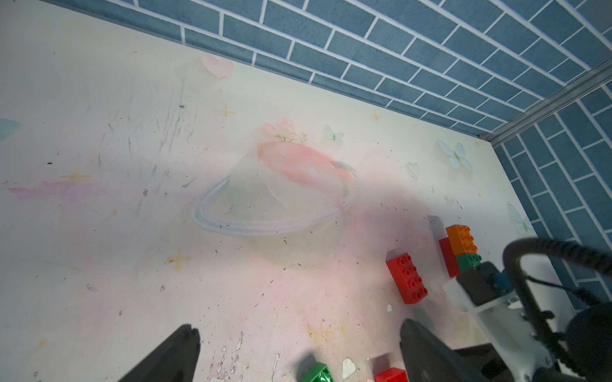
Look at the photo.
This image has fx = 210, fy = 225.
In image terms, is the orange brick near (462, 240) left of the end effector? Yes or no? no
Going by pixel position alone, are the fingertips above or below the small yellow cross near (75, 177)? below
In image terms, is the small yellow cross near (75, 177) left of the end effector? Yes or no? yes
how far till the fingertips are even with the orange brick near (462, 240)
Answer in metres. 0.237 m
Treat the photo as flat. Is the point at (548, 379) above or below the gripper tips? below
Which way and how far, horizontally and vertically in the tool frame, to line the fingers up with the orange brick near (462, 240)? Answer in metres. right: 0.278 m, then down: 0.128 m
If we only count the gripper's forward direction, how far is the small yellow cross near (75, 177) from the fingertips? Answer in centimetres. 15.4 cm
